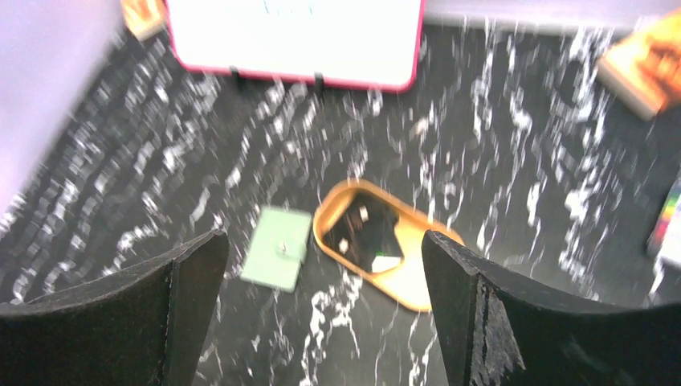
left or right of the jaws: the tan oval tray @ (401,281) right
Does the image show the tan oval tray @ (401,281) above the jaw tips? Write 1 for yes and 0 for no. 0
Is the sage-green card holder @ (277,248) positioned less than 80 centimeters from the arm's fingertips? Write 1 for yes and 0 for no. 1
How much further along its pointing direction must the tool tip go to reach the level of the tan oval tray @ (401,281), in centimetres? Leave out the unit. 11.7
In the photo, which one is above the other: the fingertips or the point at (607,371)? the fingertips
